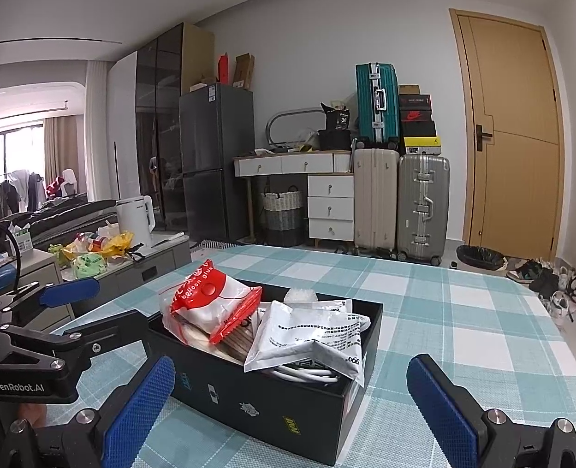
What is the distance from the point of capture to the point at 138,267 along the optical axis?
3.122 ft

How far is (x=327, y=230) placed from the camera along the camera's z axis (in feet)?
6.790

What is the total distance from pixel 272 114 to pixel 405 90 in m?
1.210

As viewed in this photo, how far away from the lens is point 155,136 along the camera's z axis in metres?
2.715

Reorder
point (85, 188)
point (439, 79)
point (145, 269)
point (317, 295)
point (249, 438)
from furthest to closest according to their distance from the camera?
point (85, 188) → point (439, 79) → point (145, 269) → point (317, 295) → point (249, 438)

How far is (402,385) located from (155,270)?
1030 mm

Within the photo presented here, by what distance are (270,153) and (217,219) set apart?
2.495 feet

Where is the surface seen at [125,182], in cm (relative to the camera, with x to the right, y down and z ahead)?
(-197.9, -69.8, 304.1)

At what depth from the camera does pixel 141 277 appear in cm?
96.7

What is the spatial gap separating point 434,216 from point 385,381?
168.7cm

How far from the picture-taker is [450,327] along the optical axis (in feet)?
0.989

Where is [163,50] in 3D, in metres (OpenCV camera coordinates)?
(-1.333, -2.062, 2.402)

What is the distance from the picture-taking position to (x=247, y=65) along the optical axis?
8.018ft

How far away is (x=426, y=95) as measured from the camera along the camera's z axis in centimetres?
167.4

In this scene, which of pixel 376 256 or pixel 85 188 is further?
pixel 85 188

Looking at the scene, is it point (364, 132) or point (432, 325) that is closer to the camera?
point (432, 325)

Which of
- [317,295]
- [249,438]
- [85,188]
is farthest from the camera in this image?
[85,188]

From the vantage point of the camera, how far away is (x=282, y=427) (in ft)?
0.498

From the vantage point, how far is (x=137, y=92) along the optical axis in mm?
2655

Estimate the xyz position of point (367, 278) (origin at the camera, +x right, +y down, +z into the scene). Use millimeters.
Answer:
(136, 74, 470)

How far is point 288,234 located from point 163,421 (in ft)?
6.737

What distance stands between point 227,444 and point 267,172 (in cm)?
210.9

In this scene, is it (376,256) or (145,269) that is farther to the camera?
(376,256)
